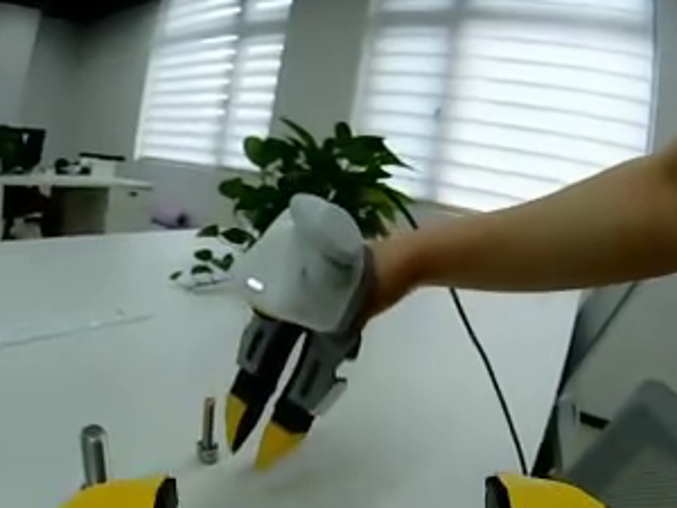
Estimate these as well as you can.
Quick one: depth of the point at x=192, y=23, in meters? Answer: 3.585 m
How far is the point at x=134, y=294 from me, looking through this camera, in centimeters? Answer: 77.9 cm
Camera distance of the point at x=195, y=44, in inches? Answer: 140.8 in
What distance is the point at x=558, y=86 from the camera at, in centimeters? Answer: 214.0 cm
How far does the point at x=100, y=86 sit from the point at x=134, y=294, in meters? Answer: 4.385 m
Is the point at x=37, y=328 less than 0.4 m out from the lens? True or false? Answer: false
